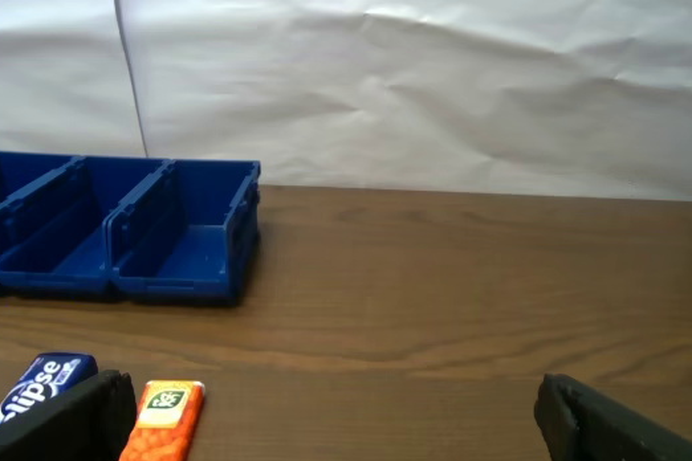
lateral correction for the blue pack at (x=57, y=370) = left
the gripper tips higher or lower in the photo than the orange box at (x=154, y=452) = higher
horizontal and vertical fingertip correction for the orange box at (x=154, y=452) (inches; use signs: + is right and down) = (-4.2, 5.7)
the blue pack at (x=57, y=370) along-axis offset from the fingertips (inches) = 5.1
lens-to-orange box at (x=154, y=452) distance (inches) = 9.6
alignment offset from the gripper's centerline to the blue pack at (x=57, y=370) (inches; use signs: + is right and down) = (-7.3, 5.2)
